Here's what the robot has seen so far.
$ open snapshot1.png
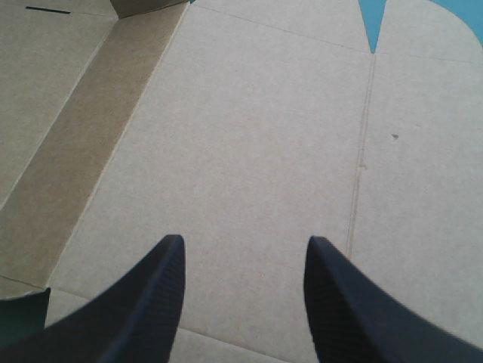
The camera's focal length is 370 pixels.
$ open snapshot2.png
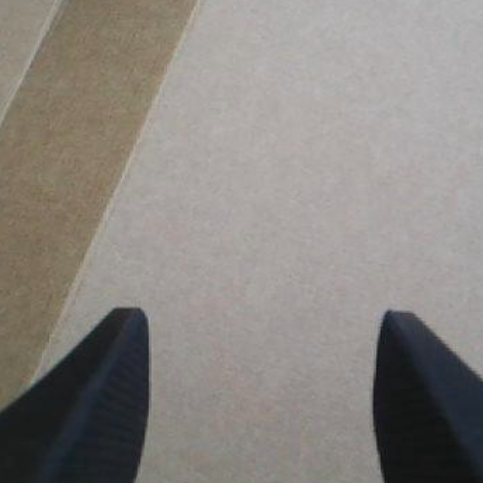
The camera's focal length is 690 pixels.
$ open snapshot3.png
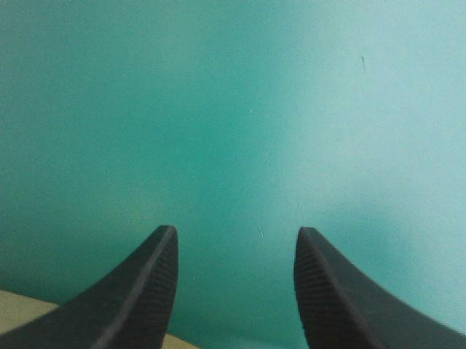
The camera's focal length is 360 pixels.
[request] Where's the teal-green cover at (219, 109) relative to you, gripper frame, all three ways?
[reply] 1.3 centimetres left, 0.1 centimetres up, 20.9 centimetres forward
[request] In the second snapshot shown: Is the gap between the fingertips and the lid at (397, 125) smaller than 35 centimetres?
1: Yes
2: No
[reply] 1
